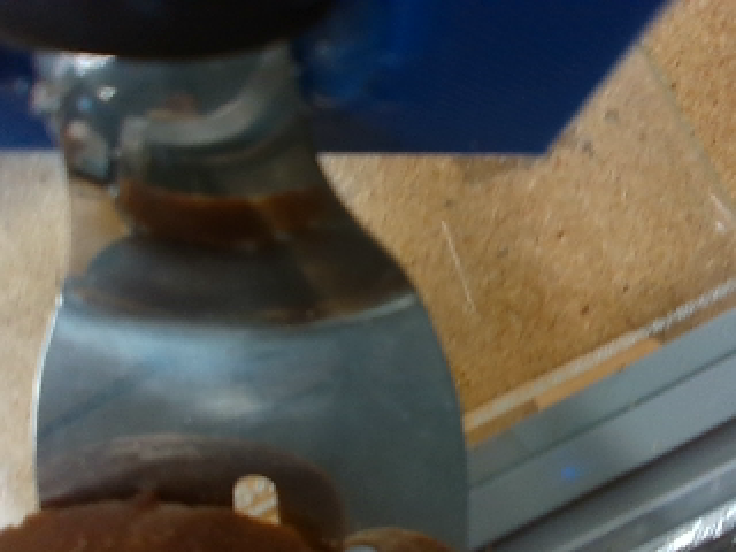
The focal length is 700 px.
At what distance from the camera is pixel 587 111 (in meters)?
0.229

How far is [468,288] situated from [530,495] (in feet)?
0.263

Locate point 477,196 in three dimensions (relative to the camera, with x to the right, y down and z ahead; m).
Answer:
(0.033, -0.025, 0.233)

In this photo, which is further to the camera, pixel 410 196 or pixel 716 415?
pixel 410 196

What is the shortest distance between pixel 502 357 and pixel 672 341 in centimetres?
7.4

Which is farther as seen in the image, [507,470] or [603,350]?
[603,350]

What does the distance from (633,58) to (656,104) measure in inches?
0.65

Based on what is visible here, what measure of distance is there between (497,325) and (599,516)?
0.272 ft

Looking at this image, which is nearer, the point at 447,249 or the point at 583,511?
the point at 583,511

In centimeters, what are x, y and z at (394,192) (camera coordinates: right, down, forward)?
(0.5, -2.7, 23.2)

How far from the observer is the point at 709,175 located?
0.765ft

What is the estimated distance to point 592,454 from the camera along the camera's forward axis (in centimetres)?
17.4

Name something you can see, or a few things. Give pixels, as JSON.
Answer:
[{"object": "toast", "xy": [162, 520]}, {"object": "shiny metal spatula", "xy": [231, 369]}]

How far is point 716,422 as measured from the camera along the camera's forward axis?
172 mm

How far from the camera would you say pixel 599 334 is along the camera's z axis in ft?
0.790

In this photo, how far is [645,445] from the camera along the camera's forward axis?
17.3cm

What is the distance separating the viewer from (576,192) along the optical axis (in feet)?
0.764

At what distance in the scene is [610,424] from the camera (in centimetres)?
17.4
